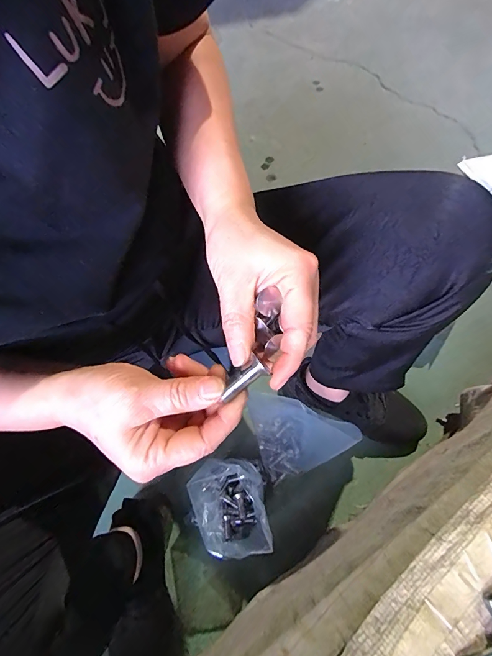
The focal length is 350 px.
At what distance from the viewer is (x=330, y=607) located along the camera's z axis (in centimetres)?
29.1

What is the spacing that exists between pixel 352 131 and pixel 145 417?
95.7 cm

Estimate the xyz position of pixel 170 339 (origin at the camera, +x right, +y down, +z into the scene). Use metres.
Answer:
(-0.086, 0.013, 0.394)

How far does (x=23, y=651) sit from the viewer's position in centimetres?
23.6

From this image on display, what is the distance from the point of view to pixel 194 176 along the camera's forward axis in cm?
26.7

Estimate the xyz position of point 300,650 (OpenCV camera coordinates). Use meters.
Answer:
(0.044, 0.258, 0.278)

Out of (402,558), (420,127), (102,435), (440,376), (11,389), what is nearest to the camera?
(102,435)

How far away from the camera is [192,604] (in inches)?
21.18

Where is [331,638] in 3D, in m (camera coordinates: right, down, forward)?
(0.067, 0.244, 0.272)

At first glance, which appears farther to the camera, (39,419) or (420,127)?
(420,127)

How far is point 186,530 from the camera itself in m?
0.565

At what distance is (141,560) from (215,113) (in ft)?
1.766

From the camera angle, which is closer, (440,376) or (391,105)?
(440,376)

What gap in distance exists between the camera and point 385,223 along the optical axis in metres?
0.271

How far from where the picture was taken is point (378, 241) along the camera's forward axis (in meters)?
0.276

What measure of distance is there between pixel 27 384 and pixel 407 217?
29.2cm

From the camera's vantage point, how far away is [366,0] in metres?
1.171

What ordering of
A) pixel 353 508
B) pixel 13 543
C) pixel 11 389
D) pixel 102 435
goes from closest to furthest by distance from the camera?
pixel 102 435
pixel 11 389
pixel 13 543
pixel 353 508

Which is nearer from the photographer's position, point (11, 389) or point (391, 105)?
point (11, 389)

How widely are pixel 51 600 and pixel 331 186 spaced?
40.7 centimetres

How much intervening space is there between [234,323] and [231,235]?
56mm

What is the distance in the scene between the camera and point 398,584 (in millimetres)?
264

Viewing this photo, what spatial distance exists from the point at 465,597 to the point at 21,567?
1.079 ft
